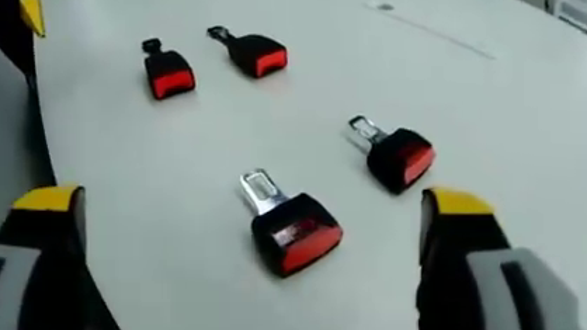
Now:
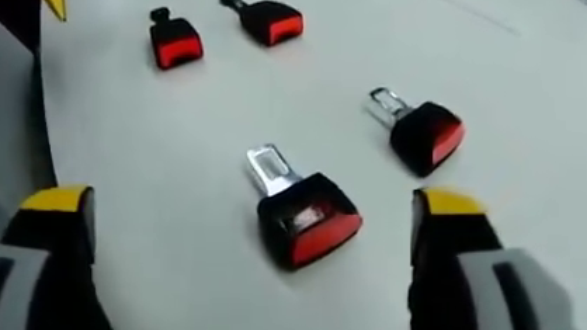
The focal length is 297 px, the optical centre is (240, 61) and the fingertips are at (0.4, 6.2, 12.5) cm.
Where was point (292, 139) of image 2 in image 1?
[279, 163]
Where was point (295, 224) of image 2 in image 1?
[285, 238]
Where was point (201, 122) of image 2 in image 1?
[196, 150]
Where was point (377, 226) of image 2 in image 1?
[357, 238]
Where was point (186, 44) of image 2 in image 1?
[179, 76]
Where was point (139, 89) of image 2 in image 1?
[135, 118]
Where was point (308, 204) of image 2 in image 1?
[295, 220]
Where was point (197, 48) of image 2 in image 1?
[189, 80]
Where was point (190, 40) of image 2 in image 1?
[183, 72]
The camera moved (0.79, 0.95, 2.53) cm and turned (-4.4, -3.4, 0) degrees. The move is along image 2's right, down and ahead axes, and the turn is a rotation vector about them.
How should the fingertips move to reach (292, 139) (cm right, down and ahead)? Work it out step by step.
Same point in image 1: (279, 163)
Lens distortion: small
With the camera's turn undone = (279, 163) rotated by (4.4, 3.4, 0) degrees = (296, 139)
Disparity in x = 296 − 292 = 4 px, too small to triangulate
Depth by eye ≈ 22.1 cm
Right of the camera ≈ 4.0 cm
Down from the camera ≈ 6.0 cm
Offset = (right, down, depth) − fingertips = (4.0, 6.0, 22.1) − (0.4, 6.2, 12.5) = (3.6, -0.2, 9.6) cm
Is that point where the fingertips would close? no
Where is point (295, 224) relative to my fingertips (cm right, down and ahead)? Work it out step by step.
Same point in image 1: (285, 238)
Lens distortion: too large to triangulate
Depth by eye ≈ 13.8 cm
Right of the camera ≈ 2.9 cm
Down from the camera ≈ 8.6 cm
Offset = (right, down, depth) − fingertips = (2.9, 8.6, 13.8) − (0.4, 6.2, 12.5) = (2.5, 2.4, 1.3) cm
Is that point where the fingertips would close? no
